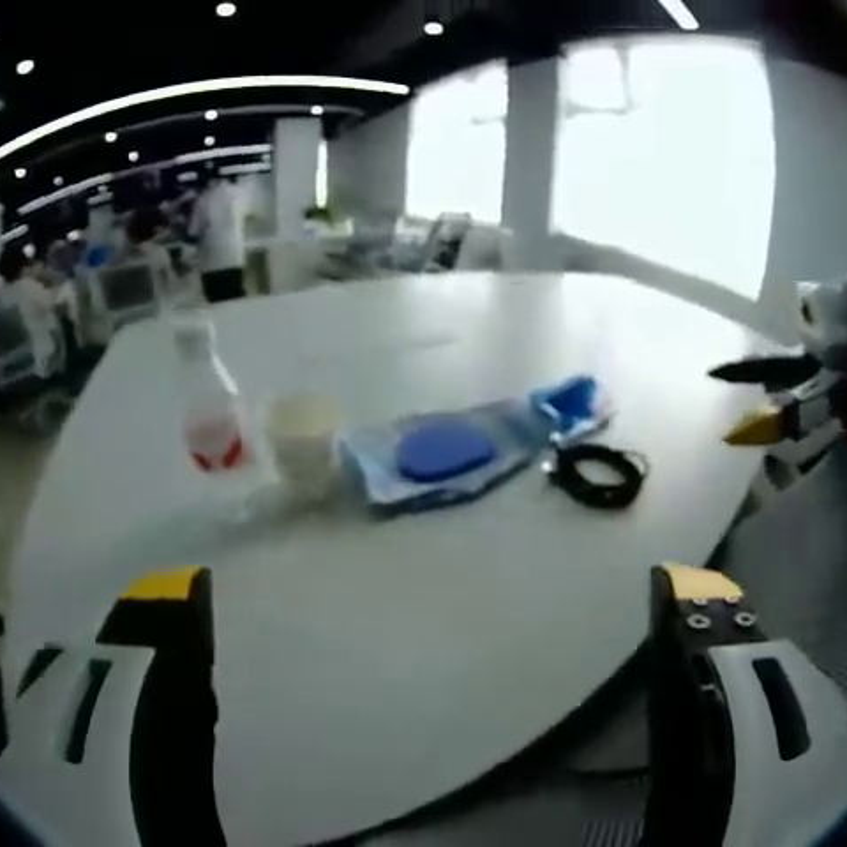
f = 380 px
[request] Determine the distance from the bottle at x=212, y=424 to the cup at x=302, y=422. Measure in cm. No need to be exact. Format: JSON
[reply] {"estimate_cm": 9}
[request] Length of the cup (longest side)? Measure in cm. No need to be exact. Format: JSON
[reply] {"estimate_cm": 10}
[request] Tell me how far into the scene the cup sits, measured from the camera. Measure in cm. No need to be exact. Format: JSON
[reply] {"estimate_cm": 32}
